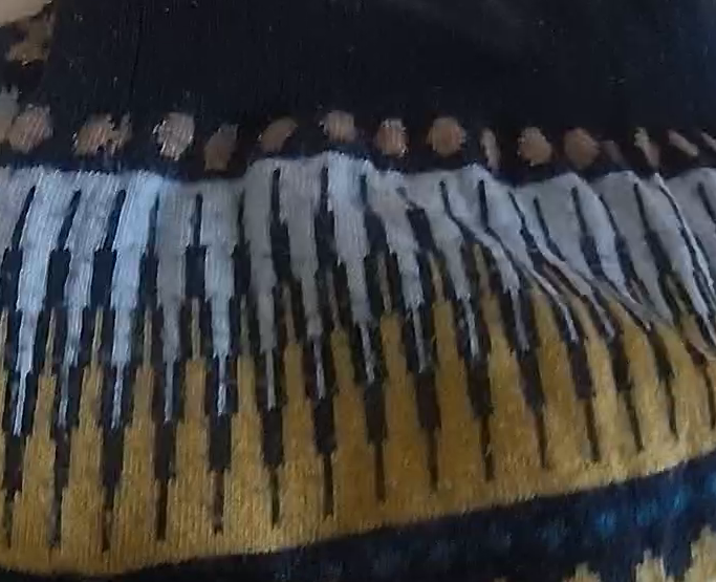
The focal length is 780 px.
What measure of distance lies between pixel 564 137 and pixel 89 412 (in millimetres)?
153

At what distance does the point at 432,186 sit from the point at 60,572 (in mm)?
128

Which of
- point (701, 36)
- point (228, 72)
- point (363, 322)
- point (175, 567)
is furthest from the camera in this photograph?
point (701, 36)

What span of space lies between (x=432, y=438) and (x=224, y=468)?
0.145 feet

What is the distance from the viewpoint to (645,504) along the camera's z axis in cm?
16.5

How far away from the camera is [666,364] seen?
18.4 centimetres

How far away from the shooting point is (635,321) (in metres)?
0.191

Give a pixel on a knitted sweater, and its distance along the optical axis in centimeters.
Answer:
[417,354], 17.2 centimeters

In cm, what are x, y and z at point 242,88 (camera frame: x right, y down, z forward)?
(-2.8, -5.3, 19.5)

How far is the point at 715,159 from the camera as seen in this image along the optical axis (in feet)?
0.769

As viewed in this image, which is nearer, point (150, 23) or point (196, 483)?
point (196, 483)

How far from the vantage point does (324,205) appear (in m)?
0.186

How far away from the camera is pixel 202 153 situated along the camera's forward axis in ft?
0.607

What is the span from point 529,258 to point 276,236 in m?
0.063

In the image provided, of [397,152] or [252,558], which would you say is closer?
[252,558]

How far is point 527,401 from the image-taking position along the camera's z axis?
0.557 ft

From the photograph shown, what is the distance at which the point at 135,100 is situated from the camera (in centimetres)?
18.5

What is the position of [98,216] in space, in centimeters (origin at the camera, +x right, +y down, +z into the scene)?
(-5.8, -1.8, 17.0)
